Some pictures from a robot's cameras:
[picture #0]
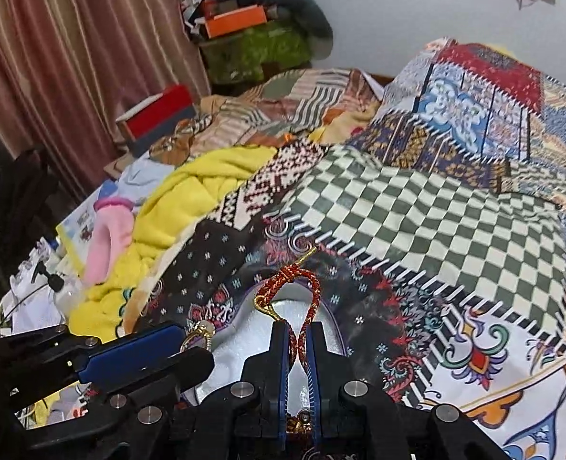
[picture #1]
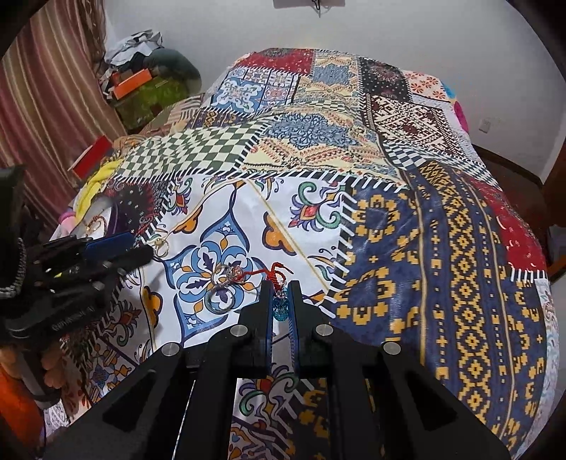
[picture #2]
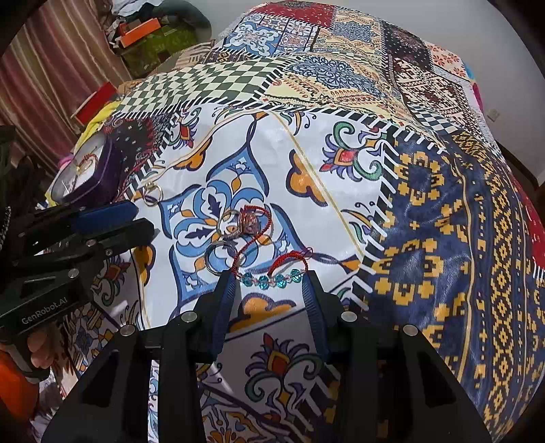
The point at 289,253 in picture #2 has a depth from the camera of 129 millimetres.
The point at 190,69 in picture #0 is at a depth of 1449 millimetres.
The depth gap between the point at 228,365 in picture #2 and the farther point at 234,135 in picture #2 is 46 millimetres.
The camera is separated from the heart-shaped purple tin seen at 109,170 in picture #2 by 159 millimetres.
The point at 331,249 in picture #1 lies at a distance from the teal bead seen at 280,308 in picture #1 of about 67 millimetres.
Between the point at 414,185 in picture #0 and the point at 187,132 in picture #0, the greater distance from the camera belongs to the point at 187,132 in picture #0.
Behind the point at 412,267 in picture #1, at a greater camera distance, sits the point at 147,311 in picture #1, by 45 millimetres.
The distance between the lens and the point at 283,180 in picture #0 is 312 millimetres.
